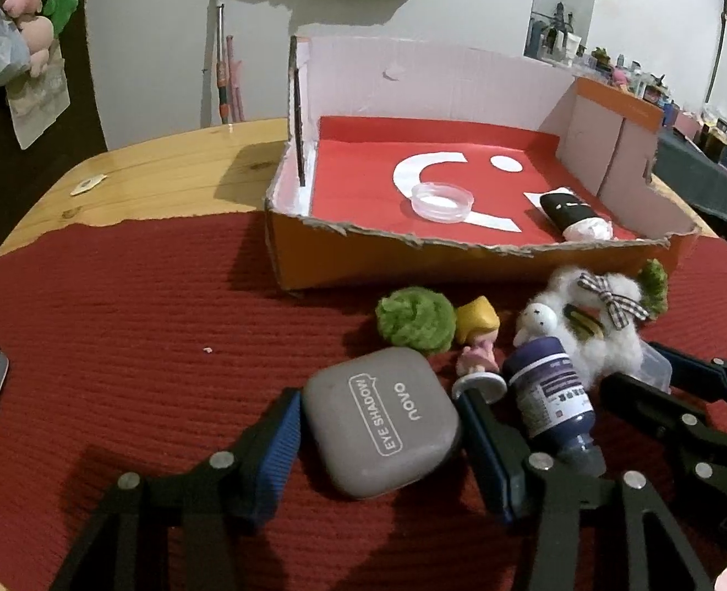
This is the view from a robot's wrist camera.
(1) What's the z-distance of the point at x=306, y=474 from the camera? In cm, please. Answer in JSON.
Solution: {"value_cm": 10.6}
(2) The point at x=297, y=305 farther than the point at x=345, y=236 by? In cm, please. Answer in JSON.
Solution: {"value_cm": 3.1}
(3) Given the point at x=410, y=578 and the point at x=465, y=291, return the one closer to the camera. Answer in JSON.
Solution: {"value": "point at x=410, y=578"}
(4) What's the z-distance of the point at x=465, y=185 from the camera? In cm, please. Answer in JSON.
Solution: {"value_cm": 25.1}
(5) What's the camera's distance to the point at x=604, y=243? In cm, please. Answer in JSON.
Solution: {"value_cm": 12.4}
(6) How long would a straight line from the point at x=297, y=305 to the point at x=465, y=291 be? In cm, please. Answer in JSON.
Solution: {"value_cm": 8.5}
